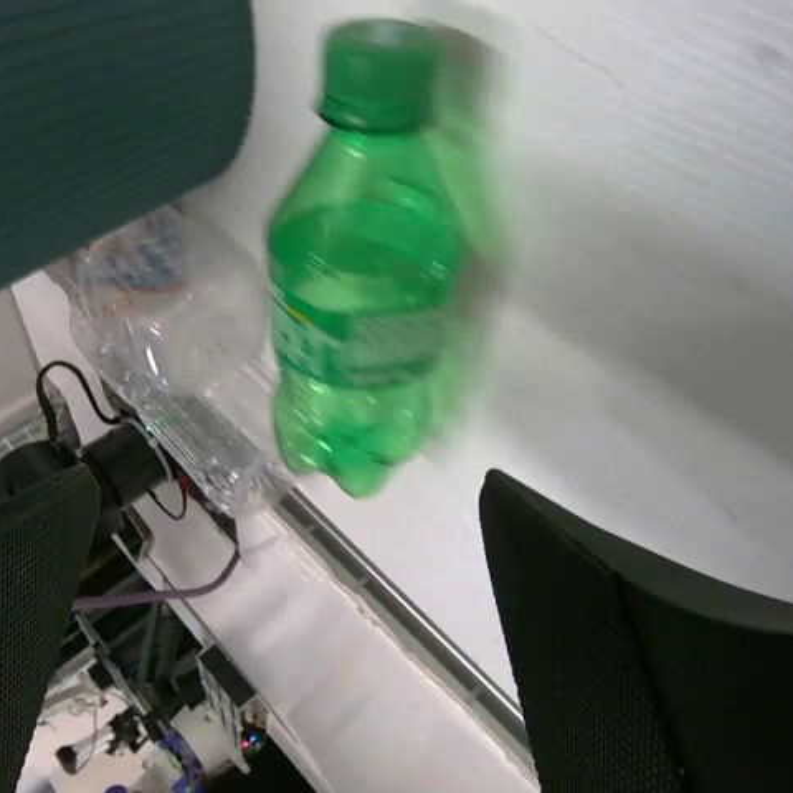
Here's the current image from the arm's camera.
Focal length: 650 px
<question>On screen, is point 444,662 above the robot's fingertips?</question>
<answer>No.</answer>
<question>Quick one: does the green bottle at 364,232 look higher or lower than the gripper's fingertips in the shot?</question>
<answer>Higher.</answer>
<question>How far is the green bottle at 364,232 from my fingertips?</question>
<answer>7.3 cm.</answer>
